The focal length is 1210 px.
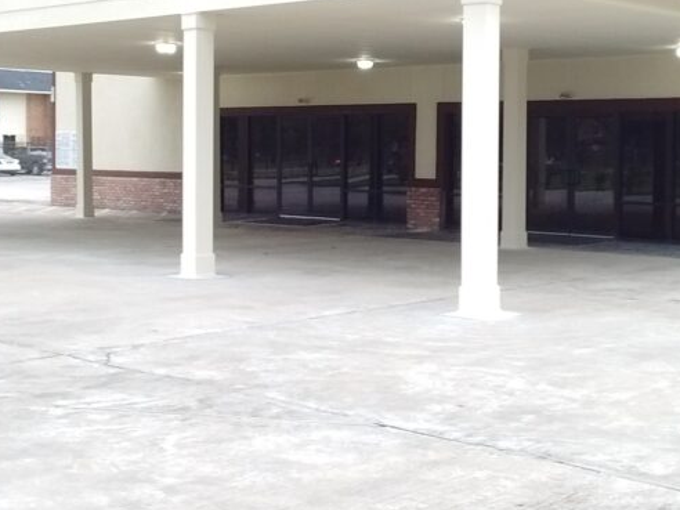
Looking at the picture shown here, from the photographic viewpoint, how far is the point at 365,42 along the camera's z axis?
17015 mm

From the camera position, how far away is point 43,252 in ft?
57.1

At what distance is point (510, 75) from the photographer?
18.3m

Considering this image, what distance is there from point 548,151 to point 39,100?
178ft

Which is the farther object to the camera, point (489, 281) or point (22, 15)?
point (22, 15)

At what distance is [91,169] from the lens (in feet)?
83.5

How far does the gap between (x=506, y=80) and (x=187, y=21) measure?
6.50 m

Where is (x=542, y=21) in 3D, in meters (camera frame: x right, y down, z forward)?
(2.37, -2.73, 13.96)

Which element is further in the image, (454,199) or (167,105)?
(167,105)

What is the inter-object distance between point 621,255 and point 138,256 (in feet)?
22.2

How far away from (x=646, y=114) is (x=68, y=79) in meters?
15.2

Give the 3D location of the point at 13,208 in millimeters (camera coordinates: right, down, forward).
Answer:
(-7814, -1135, 29030)

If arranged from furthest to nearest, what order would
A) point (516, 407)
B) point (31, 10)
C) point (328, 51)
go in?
point (328, 51) > point (31, 10) > point (516, 407)

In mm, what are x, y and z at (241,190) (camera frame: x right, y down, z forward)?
(-2118, -1399, 25915)

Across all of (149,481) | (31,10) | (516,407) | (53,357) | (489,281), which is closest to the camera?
(149,481)

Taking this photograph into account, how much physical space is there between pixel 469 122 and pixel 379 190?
12.3 meters

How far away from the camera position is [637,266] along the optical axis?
51.3ft

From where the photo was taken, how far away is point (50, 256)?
55.1 ft

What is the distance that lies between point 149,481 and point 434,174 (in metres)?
16.2

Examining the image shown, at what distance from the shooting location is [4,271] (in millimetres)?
14798

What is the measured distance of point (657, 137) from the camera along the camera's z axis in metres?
19.1

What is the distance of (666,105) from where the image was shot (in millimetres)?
18575

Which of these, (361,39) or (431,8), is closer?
(431,8)
